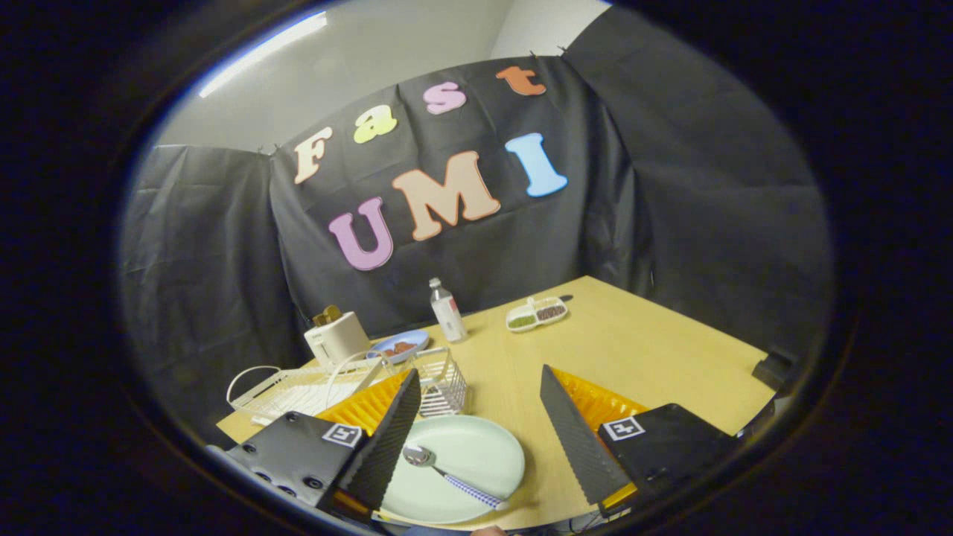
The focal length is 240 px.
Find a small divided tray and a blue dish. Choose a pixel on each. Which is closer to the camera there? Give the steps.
Small divided tray: at (547, 310), depth ≈ 57.5 cm
Blue dish: at (415, 337), depth ≈ 71.6 cm
Comparison: 57.5 < 71.6
Closer: small divided tray
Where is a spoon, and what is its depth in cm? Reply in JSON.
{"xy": [418, 452], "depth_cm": 21.5}
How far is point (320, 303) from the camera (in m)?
1.003
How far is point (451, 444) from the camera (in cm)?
23.5
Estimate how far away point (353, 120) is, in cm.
88.8
